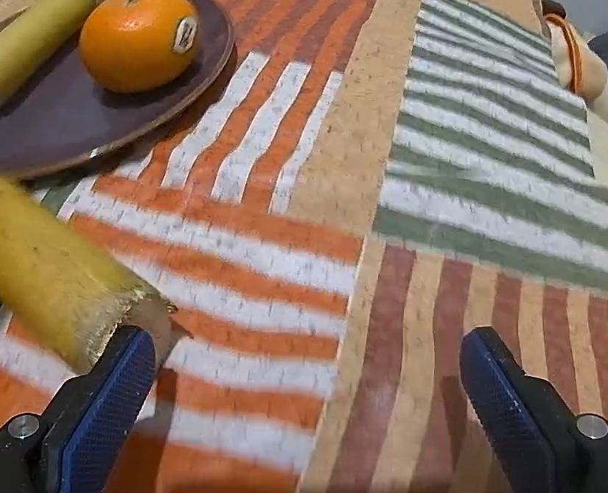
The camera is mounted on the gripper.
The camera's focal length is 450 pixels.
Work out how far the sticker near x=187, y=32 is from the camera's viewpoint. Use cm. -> 19.9
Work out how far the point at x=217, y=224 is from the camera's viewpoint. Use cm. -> 17.5
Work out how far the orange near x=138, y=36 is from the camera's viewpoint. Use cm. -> 18.7
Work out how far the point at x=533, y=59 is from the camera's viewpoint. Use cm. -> 31.9
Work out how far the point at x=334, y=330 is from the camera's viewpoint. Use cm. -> 15.5
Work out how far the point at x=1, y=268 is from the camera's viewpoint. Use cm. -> 12.2
